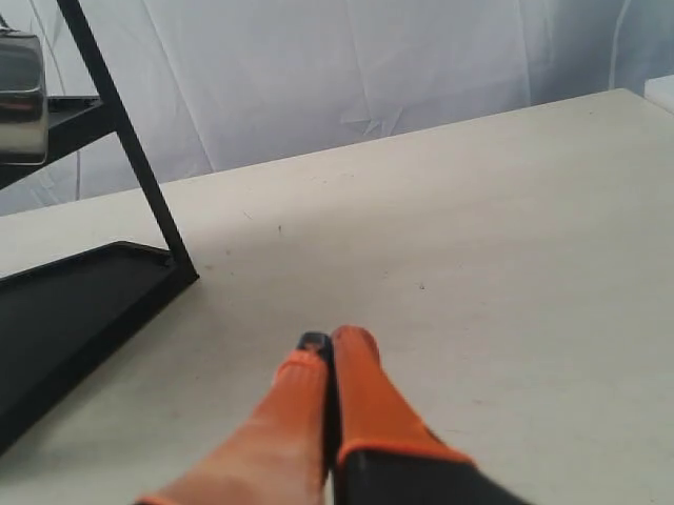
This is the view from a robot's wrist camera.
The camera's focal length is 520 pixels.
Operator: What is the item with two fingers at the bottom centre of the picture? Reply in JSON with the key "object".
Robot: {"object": "gripper"}
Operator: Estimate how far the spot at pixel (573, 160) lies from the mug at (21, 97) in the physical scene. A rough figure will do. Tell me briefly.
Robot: 47 cm
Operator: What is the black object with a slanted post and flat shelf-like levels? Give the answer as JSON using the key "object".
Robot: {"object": "rack"}
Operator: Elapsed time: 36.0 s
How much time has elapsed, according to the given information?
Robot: 36.0 s
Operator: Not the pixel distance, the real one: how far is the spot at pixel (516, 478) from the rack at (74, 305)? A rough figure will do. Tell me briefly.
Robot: My estimate is 38 cm.
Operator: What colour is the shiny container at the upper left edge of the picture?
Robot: Silver
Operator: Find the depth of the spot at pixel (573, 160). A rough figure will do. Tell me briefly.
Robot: Somewhere near 52 cm.
